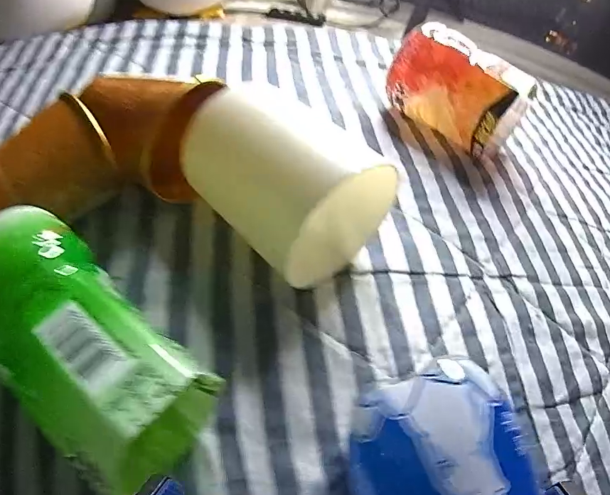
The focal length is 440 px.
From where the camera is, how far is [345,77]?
0.380 m

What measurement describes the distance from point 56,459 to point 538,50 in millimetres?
777

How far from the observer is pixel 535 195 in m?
0.319

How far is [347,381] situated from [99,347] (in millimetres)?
113

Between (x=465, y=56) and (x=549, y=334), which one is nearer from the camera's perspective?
(x=549, y=334)

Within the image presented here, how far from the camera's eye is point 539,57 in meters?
0.592

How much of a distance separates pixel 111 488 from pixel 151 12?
0.508m

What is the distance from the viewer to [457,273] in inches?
9.74

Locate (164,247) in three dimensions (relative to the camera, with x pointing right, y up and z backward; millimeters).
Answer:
(-75, 3, -226)

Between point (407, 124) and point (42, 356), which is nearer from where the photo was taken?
point (42, 356)

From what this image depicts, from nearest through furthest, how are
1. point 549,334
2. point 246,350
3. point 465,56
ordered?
point 246,350 → point 549,334 → point 465,56

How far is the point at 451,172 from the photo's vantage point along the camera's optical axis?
1.021 feet

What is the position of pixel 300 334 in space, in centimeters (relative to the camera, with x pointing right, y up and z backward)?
(-0.2, -4.1, -20.4)

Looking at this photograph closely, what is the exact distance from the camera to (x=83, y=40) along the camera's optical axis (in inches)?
14.66

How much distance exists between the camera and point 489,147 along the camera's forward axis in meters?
0.307

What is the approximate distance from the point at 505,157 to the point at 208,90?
0.250 m

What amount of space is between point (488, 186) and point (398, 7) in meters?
0.311

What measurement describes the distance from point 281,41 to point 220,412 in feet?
1.189

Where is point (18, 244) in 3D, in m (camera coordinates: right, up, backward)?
(-0.111, 0.008, -0.143)

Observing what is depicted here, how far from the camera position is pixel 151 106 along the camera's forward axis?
202 millimetres

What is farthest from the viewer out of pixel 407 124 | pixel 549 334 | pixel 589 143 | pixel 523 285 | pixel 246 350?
pixel 589 143

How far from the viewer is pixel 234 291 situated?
0.215m
